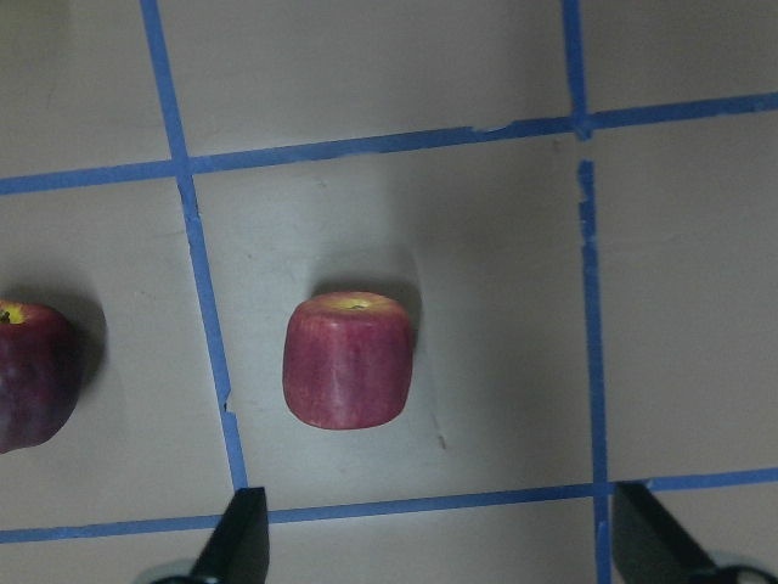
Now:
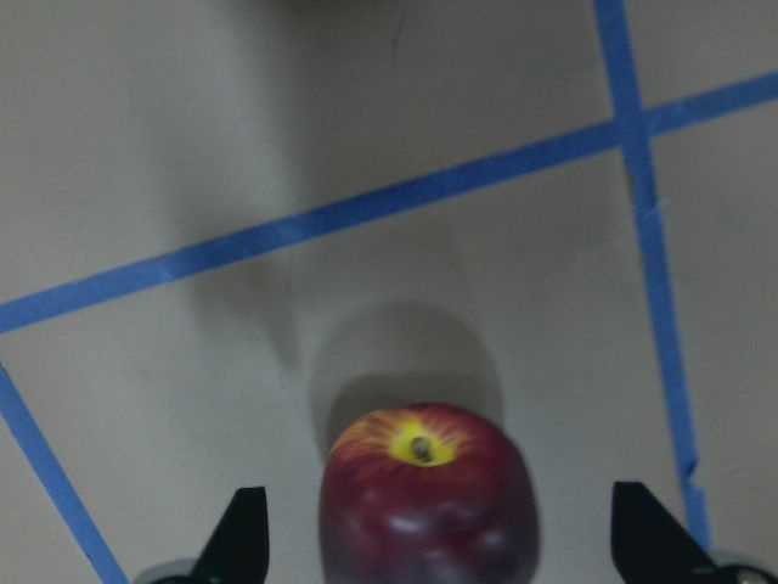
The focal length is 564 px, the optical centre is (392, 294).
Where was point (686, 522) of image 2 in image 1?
[228, 435]
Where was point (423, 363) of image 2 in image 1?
[58, 284]
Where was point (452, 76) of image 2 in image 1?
[82, 122]
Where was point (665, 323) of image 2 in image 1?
[208, 292]
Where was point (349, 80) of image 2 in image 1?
[26, 115]
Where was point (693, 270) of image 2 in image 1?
[224, 262]
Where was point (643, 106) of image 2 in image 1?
[190, 159]
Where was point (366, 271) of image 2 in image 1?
[28, 221]
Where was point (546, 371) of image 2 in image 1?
[133, 307]
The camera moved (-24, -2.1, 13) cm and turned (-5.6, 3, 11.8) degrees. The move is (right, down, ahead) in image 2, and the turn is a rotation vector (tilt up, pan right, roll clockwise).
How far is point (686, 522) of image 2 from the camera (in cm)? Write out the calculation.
Match in image 1: (228, 435)
Lens distortion: small
With the camera's turn undone = (228, 435) rotated by (5.6, -3, -11.8) degrees = (226, 413)
Parallax in x = 226 - 686 = -460 px
Pixels from centre = 226 - 392 = -166 px
Depth = (focal length * move right - pixels from centre * move ahead) / parallax = (564 * (-24) - (-166) * 13) / (-460) = (-13536 - (-2158)) / (-460) = -11378 / (-460) = 24.7 cm
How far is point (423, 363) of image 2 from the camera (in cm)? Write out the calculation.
Match in image 1: (58, 284)
Lens distortion: small
With the camera's turn undone = (58, 284) rotated by (5.6, -3, -11.8) degrees = (16, 302)
Parallax in x = 16 - 423 = -407 px
Pixels from centre = 16 - 392 = -376 px
Depth = (focal length * move right - pixels from centre * move ahead) / parallax = (564 * (-24) - (-376) * 13) / (-407) = (-13536 - (-4888)) / (-407) = -8648 / (-407) = 21.2 cm
